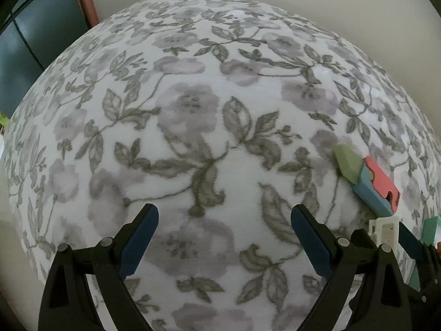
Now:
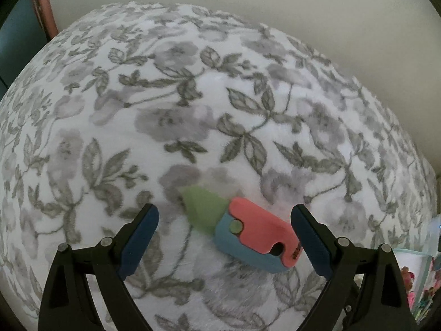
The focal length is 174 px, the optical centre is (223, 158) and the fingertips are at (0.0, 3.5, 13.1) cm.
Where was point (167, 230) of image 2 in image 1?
[321, 182]
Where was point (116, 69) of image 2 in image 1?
[230, 44]
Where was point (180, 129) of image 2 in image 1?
[318, 104]
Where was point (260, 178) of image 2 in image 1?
[368, 148]
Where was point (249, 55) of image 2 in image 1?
[336, 58]
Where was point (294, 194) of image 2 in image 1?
[385, 163]
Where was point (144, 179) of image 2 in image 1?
[299, 138]
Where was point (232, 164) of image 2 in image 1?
[353, 135]
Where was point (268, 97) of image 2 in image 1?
[359, 92]
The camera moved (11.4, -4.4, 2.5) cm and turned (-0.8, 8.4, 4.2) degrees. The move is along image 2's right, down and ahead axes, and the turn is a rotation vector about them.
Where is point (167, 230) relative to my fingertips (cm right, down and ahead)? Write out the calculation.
Match in image 1: (321, 182)
Lens distortion: too large to triangulate
Estimated depth: about 12.5 cm
Right of the camera: about -4.5 cm
Down from the camera: about 5.7 cm
Offset = (right, down, depth) - fingertips = (-4.5, 5.7, 12.5) - (0.0, 3.5, 13.1) = (-4.5, 2.2, -0.6) cm
If I closed now, would that point be between the fingertips? no
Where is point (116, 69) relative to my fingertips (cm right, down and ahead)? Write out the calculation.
Match in image 1: (230, 44)
Lens distortion: too large to triangulate
Estimated depth: about 18.0 cm
Right of the camera: about -14.6 cm
Down from the camera: about -12.0 cm
Offset = (right, down, depth) - fingertips = (-14.6, -12.0, 18.0) - (0.0, 3.5, 13.1) = (-14.6, -15.5, 4.9) cm
If I closed now, would that point be between the fingertips? no
